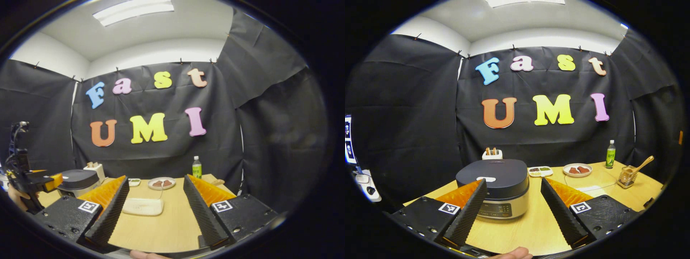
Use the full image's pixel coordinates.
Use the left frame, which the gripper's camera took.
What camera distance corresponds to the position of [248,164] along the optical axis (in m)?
0.89

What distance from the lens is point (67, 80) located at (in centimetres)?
94.7

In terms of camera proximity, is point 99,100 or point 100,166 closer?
point 100,166

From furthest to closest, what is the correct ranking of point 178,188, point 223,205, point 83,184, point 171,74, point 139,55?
point 139,55, point 171,74, point 178,188, point 83,184, point 223,205

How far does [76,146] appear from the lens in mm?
873

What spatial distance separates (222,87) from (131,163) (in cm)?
133.4

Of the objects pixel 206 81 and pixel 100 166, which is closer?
pixel 100 166

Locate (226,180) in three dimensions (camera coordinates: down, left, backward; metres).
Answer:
(0.573, -0.578, -0.972)

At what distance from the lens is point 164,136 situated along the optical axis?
1.10m

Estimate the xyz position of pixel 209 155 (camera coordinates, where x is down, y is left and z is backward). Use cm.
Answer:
(27.5, -35.8, -103.7)

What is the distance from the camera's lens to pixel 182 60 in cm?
133.5

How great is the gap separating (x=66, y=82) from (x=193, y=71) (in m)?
1.74

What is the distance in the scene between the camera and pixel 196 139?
1076mm

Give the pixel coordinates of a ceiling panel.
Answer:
[133, 11]

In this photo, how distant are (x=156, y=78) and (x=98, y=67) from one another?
55.25 inches

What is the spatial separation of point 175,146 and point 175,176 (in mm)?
335

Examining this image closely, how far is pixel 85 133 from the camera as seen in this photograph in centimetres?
94.6

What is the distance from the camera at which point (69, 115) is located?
90.5 cm
